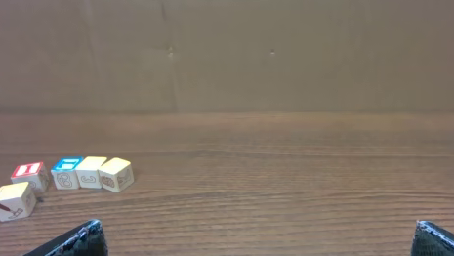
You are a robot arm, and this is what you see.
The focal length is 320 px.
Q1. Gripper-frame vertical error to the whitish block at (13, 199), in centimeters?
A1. Down: 15.8 cm

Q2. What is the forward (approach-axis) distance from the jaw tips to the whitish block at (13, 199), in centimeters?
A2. ~21.5 cm

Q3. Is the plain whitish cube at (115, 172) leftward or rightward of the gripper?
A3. Left

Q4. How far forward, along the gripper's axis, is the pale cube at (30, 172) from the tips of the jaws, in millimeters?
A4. ~263 mm

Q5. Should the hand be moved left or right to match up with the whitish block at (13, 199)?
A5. Left

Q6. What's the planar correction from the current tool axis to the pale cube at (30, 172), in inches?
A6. Left: 11.4 in, down: 6.1 in

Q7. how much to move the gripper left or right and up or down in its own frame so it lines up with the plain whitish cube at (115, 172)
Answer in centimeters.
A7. Left: 18.2 cm, down: 15.4 cm

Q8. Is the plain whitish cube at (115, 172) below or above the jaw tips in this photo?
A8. Above

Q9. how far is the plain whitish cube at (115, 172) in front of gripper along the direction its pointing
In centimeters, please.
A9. ~26.6 cm

